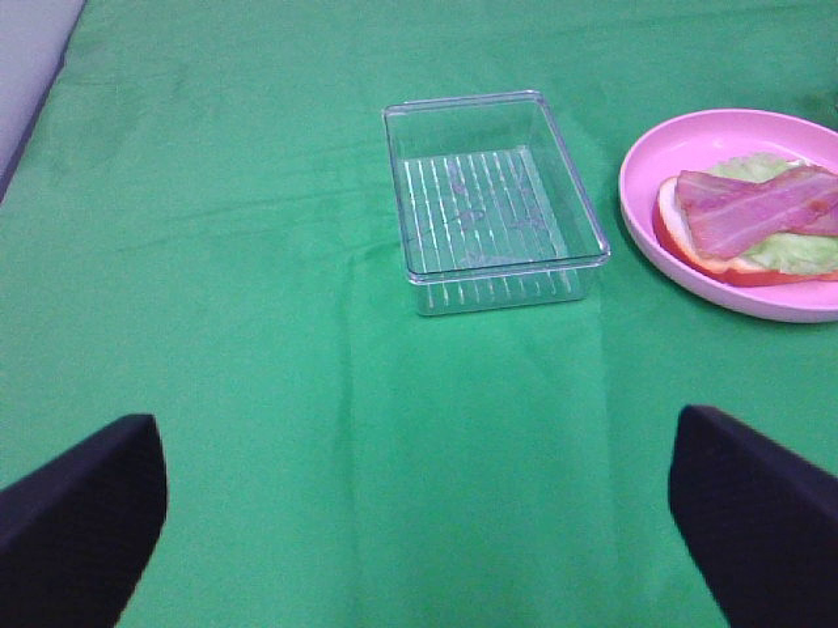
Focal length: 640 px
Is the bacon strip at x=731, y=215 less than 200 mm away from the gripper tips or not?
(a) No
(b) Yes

(a)

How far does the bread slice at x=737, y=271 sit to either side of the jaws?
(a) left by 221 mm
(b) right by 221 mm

(b)

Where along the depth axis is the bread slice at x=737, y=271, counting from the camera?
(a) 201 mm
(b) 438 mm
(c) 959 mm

(b)

